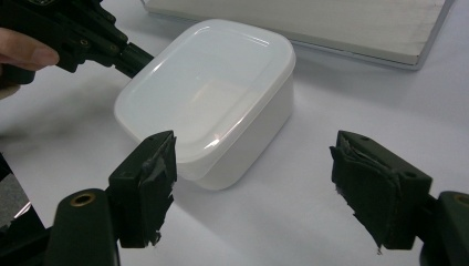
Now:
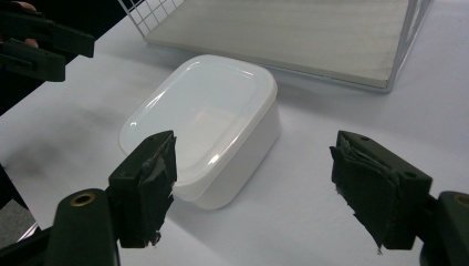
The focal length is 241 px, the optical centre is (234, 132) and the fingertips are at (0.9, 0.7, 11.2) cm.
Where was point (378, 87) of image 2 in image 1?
[407, 63]
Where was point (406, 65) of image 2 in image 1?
[440, 39]
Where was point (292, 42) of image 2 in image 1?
[311, 13]
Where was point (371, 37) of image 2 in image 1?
[401, 7]
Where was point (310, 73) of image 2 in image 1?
[329, 47]
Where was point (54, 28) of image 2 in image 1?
out of view
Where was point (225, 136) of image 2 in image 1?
[232, 112]
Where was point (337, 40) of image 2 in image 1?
[362, 11]
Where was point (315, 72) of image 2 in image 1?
[335, 46]
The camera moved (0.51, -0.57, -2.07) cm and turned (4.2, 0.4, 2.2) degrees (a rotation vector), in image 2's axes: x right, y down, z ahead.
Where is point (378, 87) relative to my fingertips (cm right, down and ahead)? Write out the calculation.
Match in image 1: (407, 63)
Lens distortion: small
Without the rotation = (407, 63) rotated by (-4.2, -0.4, -2.2) degrees = (399, 76)
Shift in x = 399 - 378 = 21 px
Pixels from centre = 399 - 234 = 165 px
Depth = (focal length · move right - pixels from centre · move ahead) / shift = (241 · 0.51 - 165 · (-2.07)) / 21 = (122.91 - (-341.55)) / 21 = 464.46 / 21 = 22.1 cm
Right of the camera ≈ 13.4 cm
Down from the camera ≈ -4.2 cm
From the fingertips = (right, down, depth) - fingertips = (13.4, -4.2, 22.1) - (0.9, 0.7, 11.2) = (12.5, -4.9, 10.9) cm
Would the fingertips close on that exact spot? no
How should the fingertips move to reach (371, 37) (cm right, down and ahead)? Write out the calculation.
Match in image 1: (401, 7)
Lens distortion: small
Without the rotation = (401, 7) rotated by (-4.2, -0.4, -2.2) degrees = (388, 23)
Shift in x = 388 - 371 = 17 px
Pixels from centre = 388 - 234 = 154 px
Depth = (focal length · move right - pixels from centre · move ahead) / shift = (241 · 0.51 - 154 · (-2.07)) / 17 = (122.91 - (-318.78)) / 17 = 441.69 / 17 = 26.0 cm
Right of the camera ≈ 14.9 cm
Down from the camera ≈ -10.4 cm
From the fingertips = (right, down, depth) - fingertips = (14.9, -10.4, 26.0) - (0.9, 0.7, 11.2) = (14.0, -11.1, 14.8) cm
Would the fingertips close on that exact spot? no
